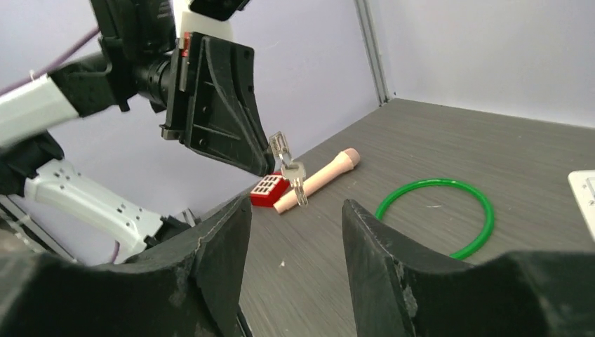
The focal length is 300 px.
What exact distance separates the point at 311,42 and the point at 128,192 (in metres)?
0.634

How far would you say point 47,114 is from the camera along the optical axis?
35.2 cm

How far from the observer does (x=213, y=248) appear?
0.284 ft

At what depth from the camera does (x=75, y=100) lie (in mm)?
331

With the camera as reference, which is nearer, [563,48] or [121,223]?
[121,223]

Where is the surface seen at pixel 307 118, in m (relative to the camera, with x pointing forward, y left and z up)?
(0.936, -0.026, 0.158)

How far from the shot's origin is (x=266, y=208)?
714 millimetres

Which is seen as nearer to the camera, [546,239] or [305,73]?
[546,239]

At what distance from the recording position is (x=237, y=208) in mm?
123

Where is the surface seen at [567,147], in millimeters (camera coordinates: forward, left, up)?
(532, -476, 39)

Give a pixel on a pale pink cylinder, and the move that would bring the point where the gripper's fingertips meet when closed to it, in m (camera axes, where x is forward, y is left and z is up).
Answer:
[323,175], offset (0.544, -0.057, 0.003)

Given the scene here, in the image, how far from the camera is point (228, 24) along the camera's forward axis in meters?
0.280

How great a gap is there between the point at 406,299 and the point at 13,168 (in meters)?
0.557

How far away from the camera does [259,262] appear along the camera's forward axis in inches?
22.69

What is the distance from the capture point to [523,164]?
1.765 feet

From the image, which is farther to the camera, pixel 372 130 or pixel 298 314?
pixel 372 130

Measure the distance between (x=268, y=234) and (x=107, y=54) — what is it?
0.438 metres

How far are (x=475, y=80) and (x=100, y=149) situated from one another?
2.997 feet
